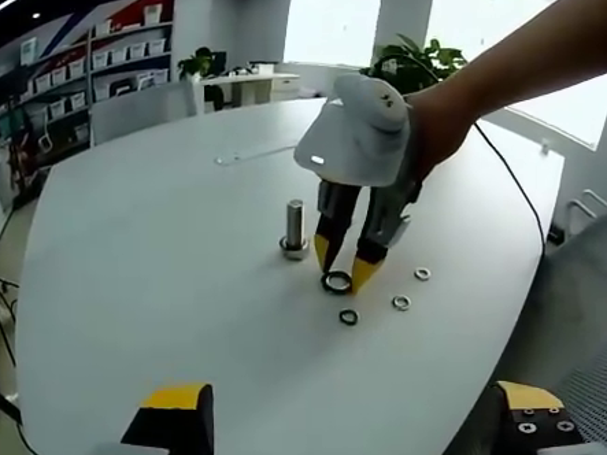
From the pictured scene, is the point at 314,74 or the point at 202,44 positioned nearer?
the point at 314,74

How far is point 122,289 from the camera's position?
0.920ft

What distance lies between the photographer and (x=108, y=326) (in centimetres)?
23.6

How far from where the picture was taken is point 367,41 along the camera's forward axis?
2799mm

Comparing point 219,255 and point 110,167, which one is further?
point 110,167

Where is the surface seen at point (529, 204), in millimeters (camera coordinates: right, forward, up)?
(513, 518, 70)

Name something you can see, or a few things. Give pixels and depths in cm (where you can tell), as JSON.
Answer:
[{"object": "mesh chair", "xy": [588, 325]}, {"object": "bolt", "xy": [296, 230], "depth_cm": 31.7}]

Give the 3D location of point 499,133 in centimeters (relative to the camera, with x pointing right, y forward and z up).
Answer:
(110.7, 134.5, 59.1)

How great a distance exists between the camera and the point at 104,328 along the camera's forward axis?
0.234 metres

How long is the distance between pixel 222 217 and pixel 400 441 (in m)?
0.354

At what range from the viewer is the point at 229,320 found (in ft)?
0.837

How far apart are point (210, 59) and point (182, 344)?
3.737 m

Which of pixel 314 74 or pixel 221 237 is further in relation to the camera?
pixel 314 74

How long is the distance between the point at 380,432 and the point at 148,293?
0.863 feet

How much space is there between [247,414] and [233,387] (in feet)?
0.086

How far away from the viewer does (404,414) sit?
176 millimetres

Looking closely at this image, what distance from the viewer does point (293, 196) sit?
46.3cm

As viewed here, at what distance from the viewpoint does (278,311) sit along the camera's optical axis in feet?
0.872
